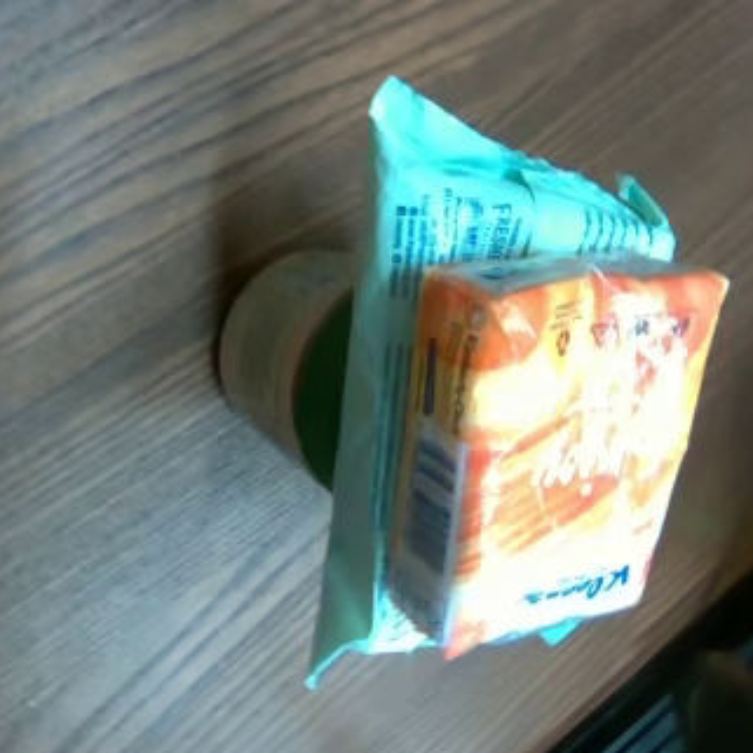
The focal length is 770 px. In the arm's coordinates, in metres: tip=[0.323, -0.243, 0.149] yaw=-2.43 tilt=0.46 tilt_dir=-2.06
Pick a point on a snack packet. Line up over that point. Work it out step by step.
Snack packet: at (561, 341)
Where the gripper would land: (77, 394)
Offset right in the picture ≈ 0.062 m
Offset up in the picture ≈ 0.036 m
Picture right, in the arm's axes = (cos(yaw), sin(yaw)) = (cos(-2.43), sin(-2.43)) = (-0.757, -0.653)
Picture up, in the arm's axes = (-sin(yaw), cos(yaw)) = (0.653, -0.757)
Move = offset right × picture right + offset up × picture up = 0.062 × (-0.757, -0.653) + 0.036 × (0.653, -0.757) = (-0.023, -0.068) m
Goal = tip + move = (0.323, -0.243) + (-0.023, -0.068) = (0.300, -0.311) m
Distance to move = √((-0.023)² + (-0.068)²) = 0.072 m
Already lined up (within 0.02 m)? 0.072 ≥ 0.02, so no
